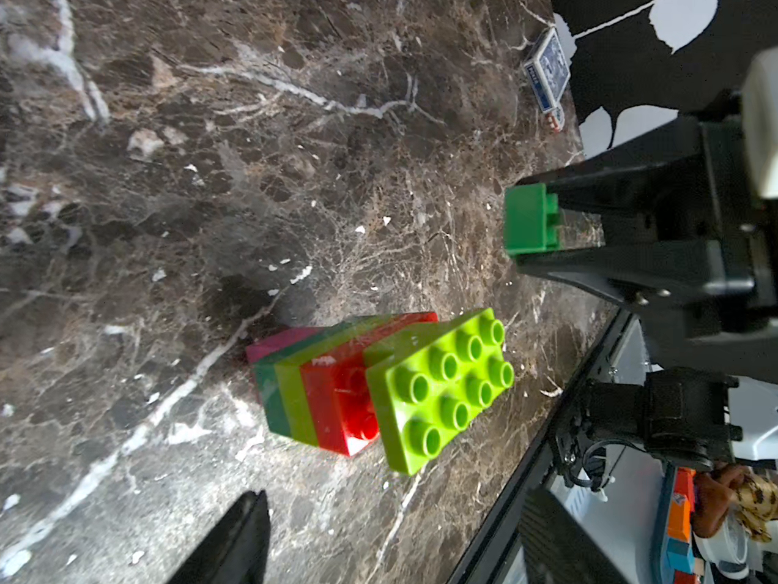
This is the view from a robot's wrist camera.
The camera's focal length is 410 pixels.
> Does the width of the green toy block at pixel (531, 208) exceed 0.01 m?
yes
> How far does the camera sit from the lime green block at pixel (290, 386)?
0.162 m
